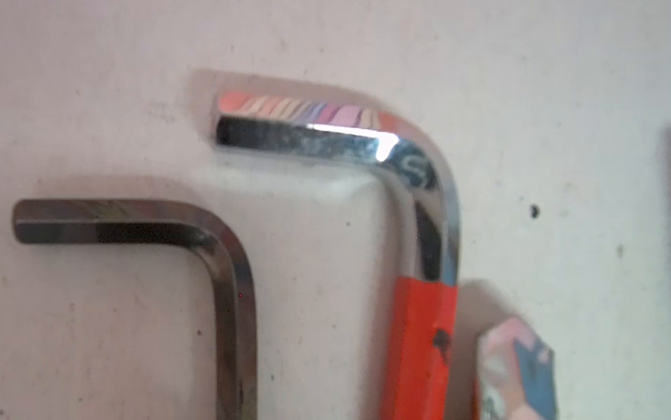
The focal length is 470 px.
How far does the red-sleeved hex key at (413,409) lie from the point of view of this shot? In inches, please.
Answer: 3.7 inches.
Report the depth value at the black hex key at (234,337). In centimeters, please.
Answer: 9.0 centimeters.
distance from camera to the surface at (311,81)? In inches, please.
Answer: 4.0 inches.
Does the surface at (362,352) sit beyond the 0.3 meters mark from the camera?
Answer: No.
